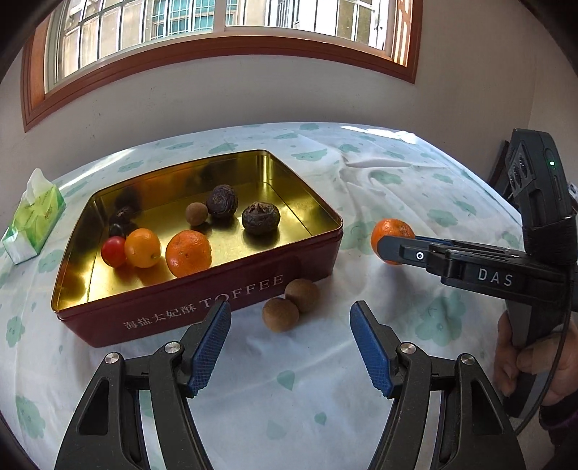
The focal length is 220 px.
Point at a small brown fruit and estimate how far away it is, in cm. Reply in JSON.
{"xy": [280, 312], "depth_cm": 14.0}
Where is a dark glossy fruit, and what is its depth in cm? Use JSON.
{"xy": [262, 217], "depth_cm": 20.6}
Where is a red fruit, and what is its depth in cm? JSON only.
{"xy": [113, 255], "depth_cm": 16.0}
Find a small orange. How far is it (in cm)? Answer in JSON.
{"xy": [187, 255], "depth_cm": 15.4}
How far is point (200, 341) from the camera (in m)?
0.08
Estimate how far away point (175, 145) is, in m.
0.43
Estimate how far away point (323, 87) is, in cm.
60.6
